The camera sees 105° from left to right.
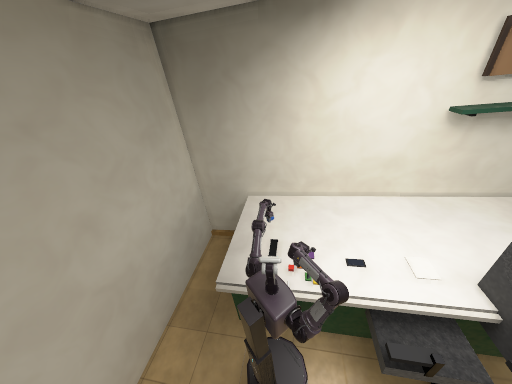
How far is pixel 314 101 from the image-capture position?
2.182 meters

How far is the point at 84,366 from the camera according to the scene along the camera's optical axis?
56.75 inches

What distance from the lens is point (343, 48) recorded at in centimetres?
189.5

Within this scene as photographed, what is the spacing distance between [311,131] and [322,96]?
0.387 meters

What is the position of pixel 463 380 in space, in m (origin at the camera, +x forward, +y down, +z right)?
(1.275, 1.224, 1.348)

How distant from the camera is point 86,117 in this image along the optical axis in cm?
145.3

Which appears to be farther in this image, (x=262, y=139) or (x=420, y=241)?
(x=262, y=139)

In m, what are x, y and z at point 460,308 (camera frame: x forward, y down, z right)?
(1.424, 0.845, 1.483)

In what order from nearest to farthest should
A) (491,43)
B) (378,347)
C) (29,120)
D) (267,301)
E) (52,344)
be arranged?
(267,301), (29,120), (52,344), (378,347), (491,43)

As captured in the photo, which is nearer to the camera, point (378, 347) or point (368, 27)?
point (378, 347)

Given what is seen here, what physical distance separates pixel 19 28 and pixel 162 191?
59.12 inches

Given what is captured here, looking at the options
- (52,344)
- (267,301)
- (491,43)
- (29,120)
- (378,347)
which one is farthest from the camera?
(491,43)

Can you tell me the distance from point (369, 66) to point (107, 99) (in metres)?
2.406

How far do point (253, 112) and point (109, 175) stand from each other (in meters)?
1.616

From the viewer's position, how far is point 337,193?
9.001ft

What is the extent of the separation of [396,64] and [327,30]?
2.430 ft

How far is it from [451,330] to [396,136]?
1.839 metres

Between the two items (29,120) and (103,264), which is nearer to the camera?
(29,120)

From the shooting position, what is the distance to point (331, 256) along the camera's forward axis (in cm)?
190.2

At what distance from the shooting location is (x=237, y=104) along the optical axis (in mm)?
2343

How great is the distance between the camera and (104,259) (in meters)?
1.590

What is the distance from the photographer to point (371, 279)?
1.663m

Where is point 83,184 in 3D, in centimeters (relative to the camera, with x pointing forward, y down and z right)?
(143.3, -5.5, -125.9)
